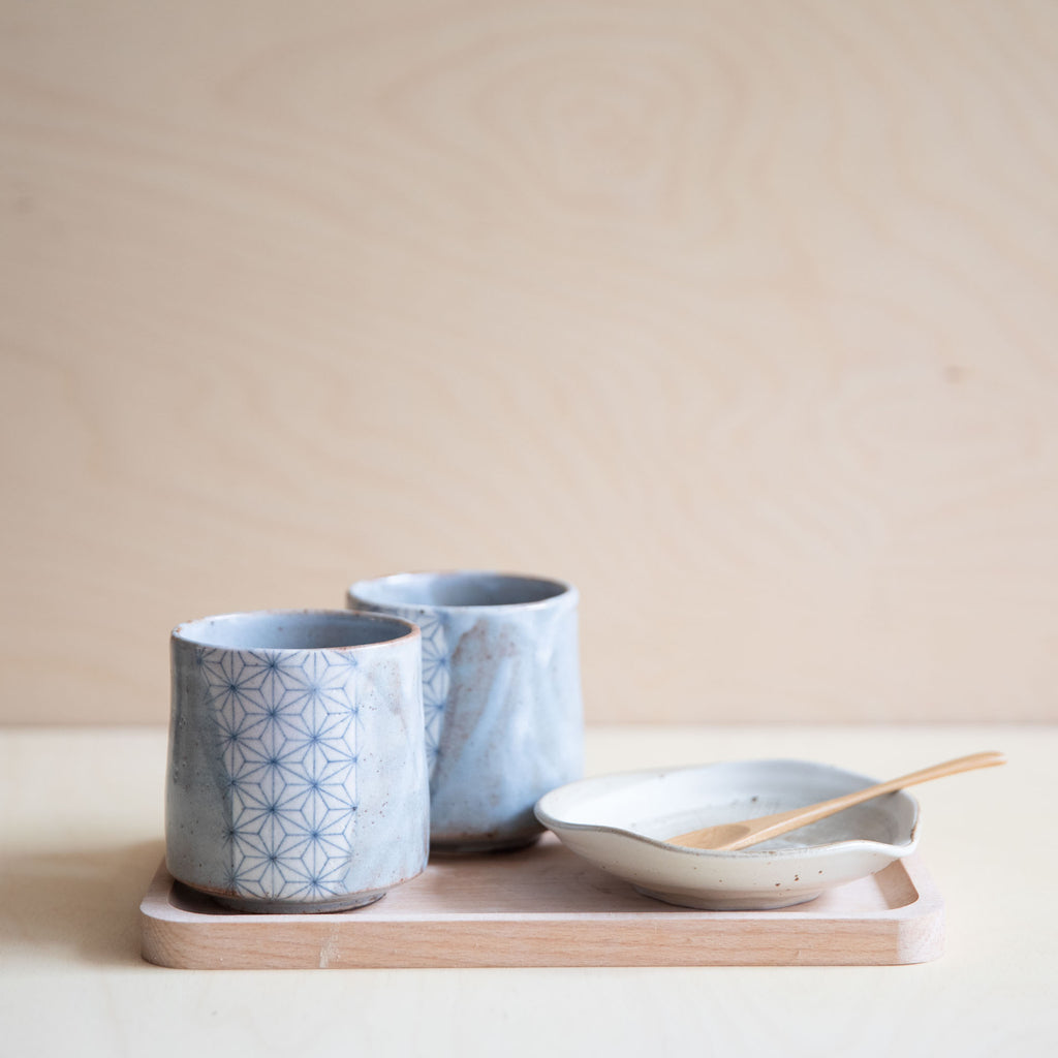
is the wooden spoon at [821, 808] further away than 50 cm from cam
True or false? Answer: True.
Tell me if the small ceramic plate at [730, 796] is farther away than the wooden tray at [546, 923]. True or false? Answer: True.
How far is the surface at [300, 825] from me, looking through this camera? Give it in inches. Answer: ~22.7 in.
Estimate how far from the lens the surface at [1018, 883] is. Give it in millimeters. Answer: ~669 mm.
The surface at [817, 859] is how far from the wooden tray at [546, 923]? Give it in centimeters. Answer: ~8.1 cm.
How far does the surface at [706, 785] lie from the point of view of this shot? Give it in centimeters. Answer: ~68.6 cm.
